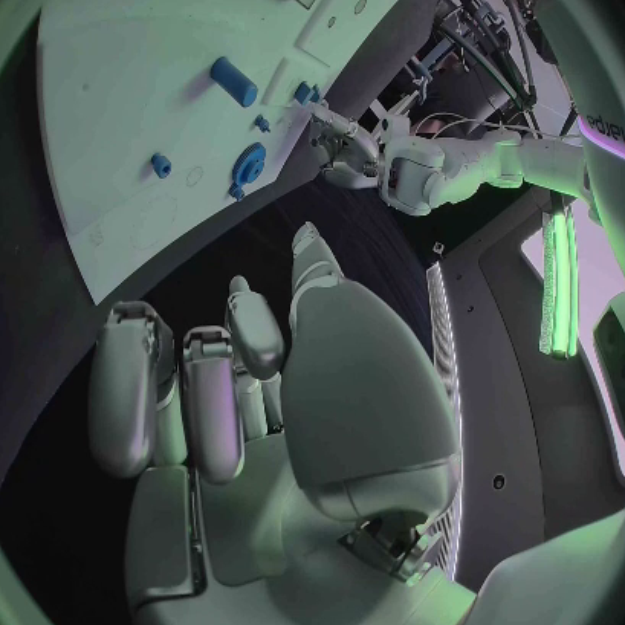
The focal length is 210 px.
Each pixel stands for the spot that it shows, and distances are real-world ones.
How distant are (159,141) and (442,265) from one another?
12.430 ft

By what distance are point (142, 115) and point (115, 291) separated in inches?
7.18

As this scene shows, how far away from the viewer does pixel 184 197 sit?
0.644 ft

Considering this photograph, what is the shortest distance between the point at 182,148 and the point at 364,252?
1727 millimetres

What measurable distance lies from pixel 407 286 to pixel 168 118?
8.214ft

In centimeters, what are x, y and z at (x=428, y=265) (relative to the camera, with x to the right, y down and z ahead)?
(203.8, -65.6, 325.5)

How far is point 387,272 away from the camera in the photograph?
77.47 inches

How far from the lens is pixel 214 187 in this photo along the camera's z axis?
24.3 cm

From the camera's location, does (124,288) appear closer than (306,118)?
Yes

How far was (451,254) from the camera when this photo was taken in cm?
301.1

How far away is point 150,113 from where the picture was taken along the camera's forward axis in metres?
0.086

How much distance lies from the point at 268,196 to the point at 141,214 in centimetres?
38.9

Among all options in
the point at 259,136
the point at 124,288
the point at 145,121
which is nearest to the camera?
the point at 145,121

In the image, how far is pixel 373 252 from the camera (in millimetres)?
1878

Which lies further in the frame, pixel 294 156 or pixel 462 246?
pixel 462 246

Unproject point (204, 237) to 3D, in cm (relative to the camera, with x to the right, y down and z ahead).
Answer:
(-19.8, -11.1, 33.5)

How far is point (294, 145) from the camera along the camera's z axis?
38.1 centimetres

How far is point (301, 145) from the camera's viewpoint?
414 millimetres

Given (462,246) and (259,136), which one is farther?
(462,246)

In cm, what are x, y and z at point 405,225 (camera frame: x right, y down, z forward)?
(151.3, -111.6, 302.6)

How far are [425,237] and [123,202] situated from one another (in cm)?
368.1

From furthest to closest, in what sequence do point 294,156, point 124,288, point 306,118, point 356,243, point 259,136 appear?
1. point 356,243
2. point 294,156
3. point 306,118
4. point 259,136
5. point 124,288

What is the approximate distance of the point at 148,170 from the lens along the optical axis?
4.75 inches
